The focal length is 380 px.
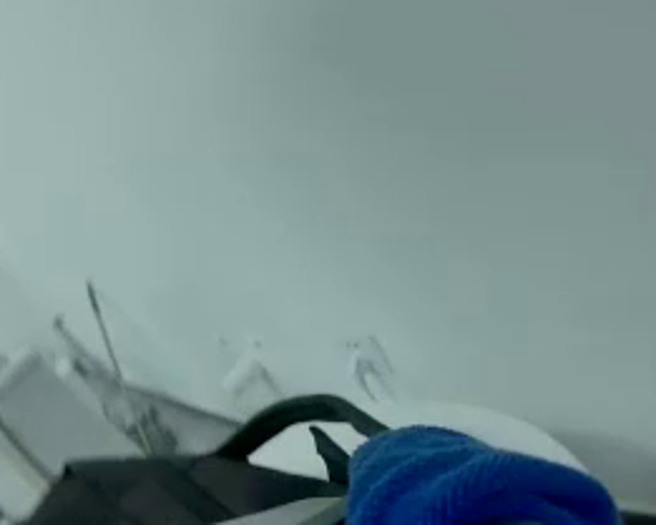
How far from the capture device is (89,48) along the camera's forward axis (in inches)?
20.31

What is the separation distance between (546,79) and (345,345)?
472 mm

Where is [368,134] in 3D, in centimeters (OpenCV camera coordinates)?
(3.8, -12.6, 36.6)

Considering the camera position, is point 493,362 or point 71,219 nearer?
point 493,362

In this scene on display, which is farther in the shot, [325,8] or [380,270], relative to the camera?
[380,270]

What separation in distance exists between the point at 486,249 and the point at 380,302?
0.18 meters

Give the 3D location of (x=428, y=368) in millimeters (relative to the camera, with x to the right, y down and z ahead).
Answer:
(146, 153, 524)

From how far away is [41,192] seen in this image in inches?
39.05

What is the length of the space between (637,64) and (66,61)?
0.77 metres

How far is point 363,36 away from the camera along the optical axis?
0.31 meters

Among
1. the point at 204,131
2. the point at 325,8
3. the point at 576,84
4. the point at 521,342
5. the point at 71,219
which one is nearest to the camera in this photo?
the point at 576,84

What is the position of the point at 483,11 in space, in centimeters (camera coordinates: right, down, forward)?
(10.9, -19.1, 24.7)

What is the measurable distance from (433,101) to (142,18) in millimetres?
384

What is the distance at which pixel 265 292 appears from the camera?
0.65 metres

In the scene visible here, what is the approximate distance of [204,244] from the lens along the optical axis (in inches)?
26.20

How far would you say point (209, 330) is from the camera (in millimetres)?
869

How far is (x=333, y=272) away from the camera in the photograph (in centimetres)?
52.2

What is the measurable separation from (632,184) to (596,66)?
9.8 cm

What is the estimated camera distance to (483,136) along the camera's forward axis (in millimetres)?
303

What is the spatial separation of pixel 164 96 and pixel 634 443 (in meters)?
0.79

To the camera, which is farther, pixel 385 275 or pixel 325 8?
pixel 385 275

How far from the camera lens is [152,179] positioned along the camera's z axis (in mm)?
636

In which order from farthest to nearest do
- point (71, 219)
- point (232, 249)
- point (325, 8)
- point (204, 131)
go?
point (71, 219), point (232, 249), point (204, 131), point (325, 8)
